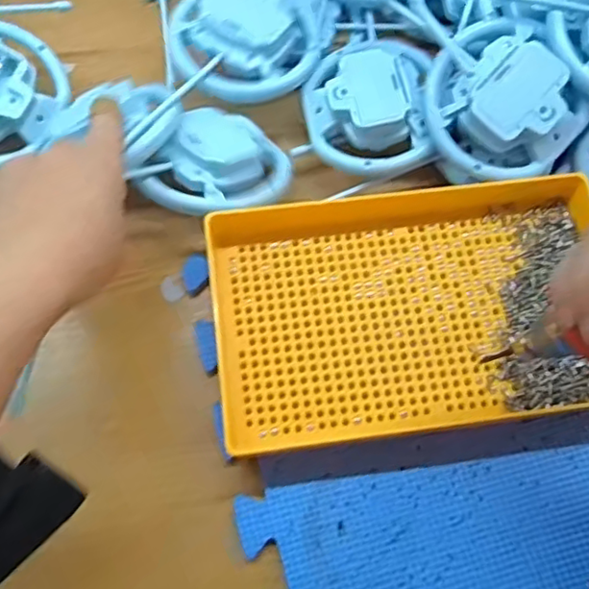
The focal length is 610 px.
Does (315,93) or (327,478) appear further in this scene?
(315,93)

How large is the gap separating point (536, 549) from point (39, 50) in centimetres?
46.7

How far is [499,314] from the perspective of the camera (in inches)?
15.03

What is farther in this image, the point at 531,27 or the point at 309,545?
the point at 531,27

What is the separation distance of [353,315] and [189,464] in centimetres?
13.6

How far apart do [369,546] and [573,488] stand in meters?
0.126

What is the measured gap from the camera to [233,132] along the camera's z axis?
402 mm

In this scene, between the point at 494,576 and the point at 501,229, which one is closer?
the point at 494,576

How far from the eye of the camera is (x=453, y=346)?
373 mm

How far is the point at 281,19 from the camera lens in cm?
42.3

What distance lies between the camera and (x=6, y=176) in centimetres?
30.2

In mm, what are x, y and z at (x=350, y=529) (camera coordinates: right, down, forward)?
(32, 135, 343)

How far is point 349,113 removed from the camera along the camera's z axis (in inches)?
15.81

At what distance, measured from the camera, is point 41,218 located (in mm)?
279

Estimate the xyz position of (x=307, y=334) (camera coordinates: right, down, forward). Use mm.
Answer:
(8, 25, 375)

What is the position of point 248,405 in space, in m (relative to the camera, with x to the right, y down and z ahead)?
(-0.027, 0.066, 0.359)

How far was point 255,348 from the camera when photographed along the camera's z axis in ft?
1.219

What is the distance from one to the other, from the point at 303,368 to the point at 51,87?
278mm

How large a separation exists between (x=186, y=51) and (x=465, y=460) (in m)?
0.327

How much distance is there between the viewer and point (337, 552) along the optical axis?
339 mm

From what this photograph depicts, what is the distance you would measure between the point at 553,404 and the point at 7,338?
28.8 cm
